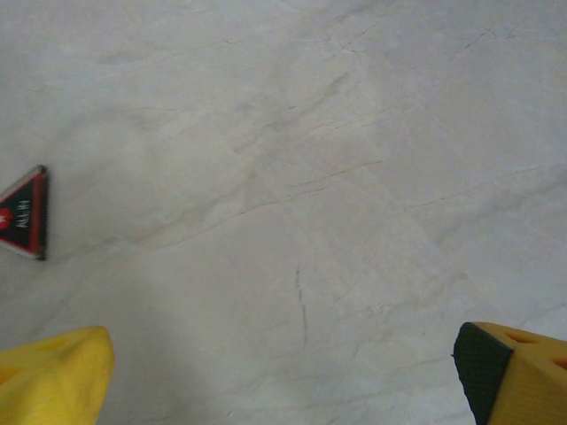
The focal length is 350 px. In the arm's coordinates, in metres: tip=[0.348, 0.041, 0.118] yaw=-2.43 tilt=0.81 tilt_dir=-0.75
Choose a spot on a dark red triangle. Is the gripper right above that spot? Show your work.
Dark red triangle: pixel (25, 224)
Spot straight below the gripper: (306, 341)
Gap right in the image ≈ -0.186 m
Gap up in the image ≈ 0.076 m
Image right, in the arm's axes = (cos(yaw), sin(yaw)) = (cos(-2.43), sin(-2.43)) = (-0.757, -0.653)
Image up, in the arm's axes = (-sin(yaw), cos(yaw)) = (0.653, -0.757)
Move = gap right × image right + gap up × image up = -0.186 × (-0.757, -0.653) + 0.076 × (0.653, -0.757) = (0.190, 0.064) m
Goal = tip + move = (0.348, 0.041) + (0.190, 0.064) = (0.538, 0.105) m
Distance to move = √(0.190² + 0.064²) = 0.200 m
Lined up (within 0.02 m)? 0.200 ≥ 0.02, so no
